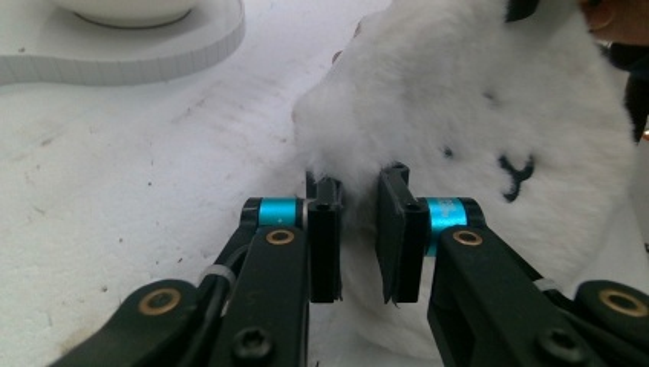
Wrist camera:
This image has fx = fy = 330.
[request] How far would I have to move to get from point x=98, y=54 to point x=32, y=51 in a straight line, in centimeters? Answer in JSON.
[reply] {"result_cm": 3.0}
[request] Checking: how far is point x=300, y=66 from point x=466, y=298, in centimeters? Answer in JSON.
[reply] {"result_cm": 21.4}
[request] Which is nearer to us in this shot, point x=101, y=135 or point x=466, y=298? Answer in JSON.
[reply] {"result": "point x=466, y=298"}
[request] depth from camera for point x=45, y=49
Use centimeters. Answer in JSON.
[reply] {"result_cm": 17.5}
